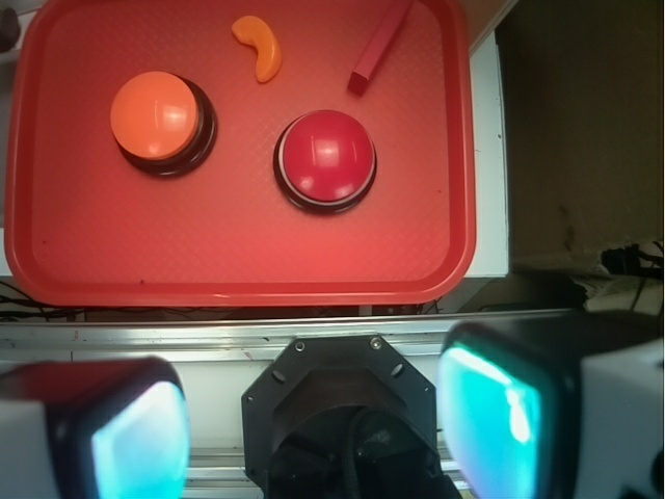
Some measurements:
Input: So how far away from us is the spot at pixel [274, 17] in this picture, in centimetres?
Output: 30 cm
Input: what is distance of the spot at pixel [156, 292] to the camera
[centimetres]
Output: 28 cm
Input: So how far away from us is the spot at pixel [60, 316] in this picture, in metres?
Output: 0.29 m
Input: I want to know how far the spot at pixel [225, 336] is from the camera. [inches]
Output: 11 in
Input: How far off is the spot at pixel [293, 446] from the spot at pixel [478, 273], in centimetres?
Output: 22 cm
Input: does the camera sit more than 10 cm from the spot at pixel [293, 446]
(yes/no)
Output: Yes
